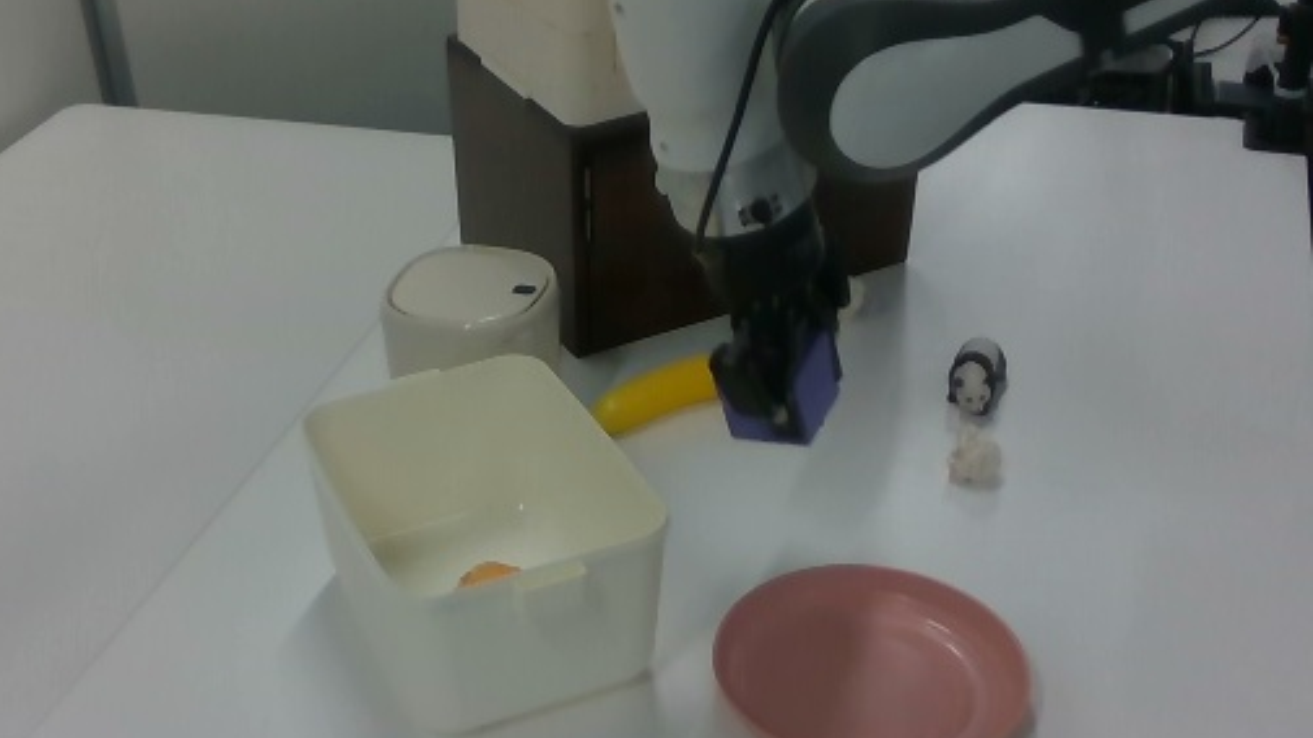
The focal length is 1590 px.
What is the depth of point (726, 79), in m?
0.85
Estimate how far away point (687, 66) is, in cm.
84.7
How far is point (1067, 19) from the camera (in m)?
0.75
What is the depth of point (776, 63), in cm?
86.8
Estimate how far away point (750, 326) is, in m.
0.97
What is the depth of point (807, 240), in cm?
94.6
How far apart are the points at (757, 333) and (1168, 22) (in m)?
0.29
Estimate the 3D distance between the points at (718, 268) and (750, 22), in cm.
16.2
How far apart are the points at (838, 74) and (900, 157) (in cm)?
5.5
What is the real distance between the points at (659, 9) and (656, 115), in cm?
7.2
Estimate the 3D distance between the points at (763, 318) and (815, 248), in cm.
5.3
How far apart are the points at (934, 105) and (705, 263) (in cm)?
22.1
